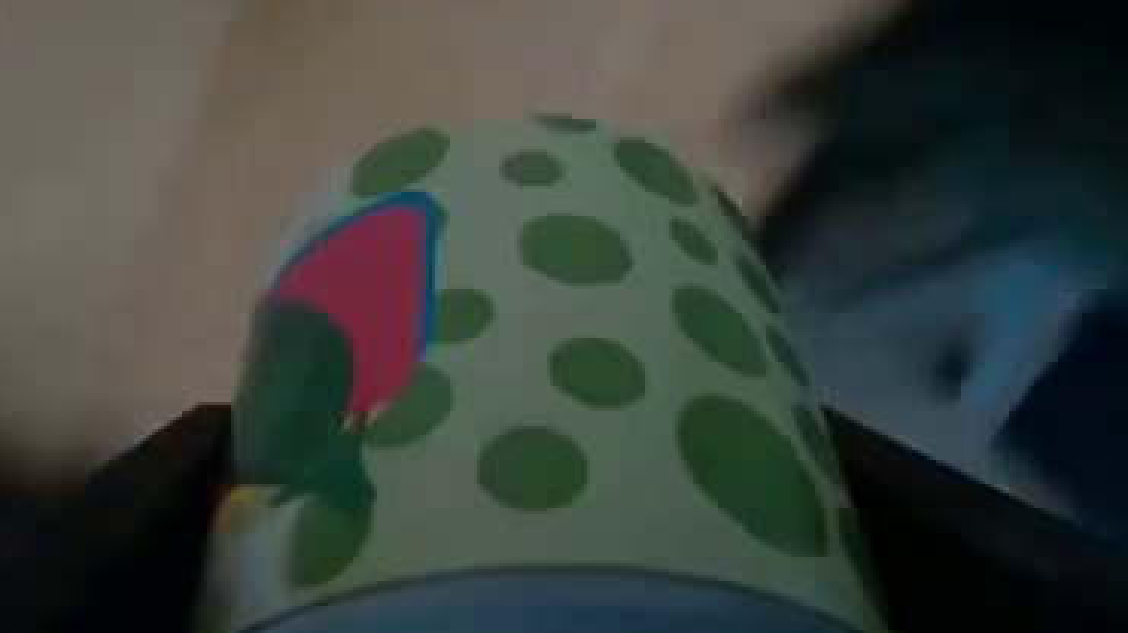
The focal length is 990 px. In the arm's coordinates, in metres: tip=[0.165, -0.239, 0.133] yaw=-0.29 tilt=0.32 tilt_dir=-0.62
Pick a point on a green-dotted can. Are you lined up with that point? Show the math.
Green-dotted can: pixel (509, 339)
Going straight down, the gripper lands at: (523, 457)
Offset right in the picture ≈ -0.009 m
Offset up in the picture ≈ 0.026 m
Picture right, in the arm's axes = (cos(yaw), sin(yaw)) = (cos(-0.29), sin(-0.29)) = (0.958, -0.286)
Picture up, in the arm's axes = (-sin(yaw), cos(yaw)) = (0.286, 0.958)
Move = offset right × picture right + offset up × picture up = -0.009 × (0.958, -0.286) + 0.026 × (0.286, 0.958) = (-0.001, 0.027) m
New position = tip + move = (0.165, -0.239) + (-0.001, 0.027) = (0.164, -0.212) m
Distance to move = √((-0.001)² + 0.027²) = 0.027 m
Lined up (within 0.02 m)? 0.027 ≥ 0.02, so no
